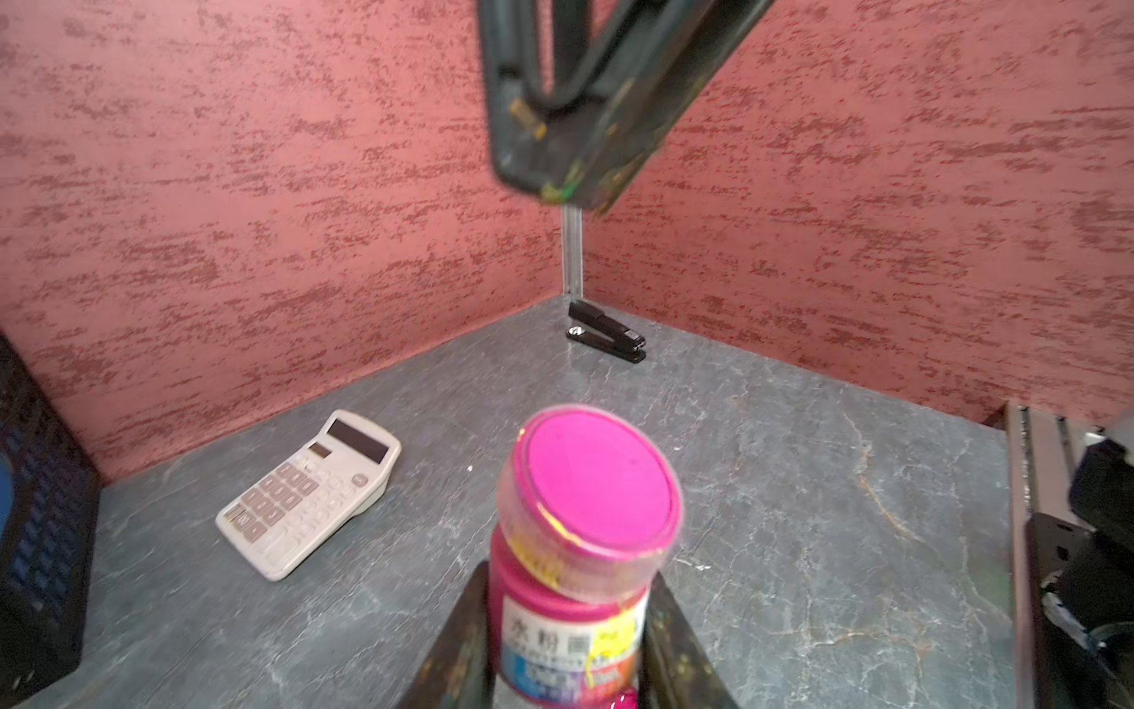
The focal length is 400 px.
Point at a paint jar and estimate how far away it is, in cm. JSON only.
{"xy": [588, 491], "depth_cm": 6.6}
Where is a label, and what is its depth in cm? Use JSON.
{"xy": [569, 663], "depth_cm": 6.5}
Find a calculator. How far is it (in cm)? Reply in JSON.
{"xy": [325, 485], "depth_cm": 39.2}
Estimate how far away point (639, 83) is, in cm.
5.9
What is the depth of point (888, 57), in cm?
47.4
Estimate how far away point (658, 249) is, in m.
0.769
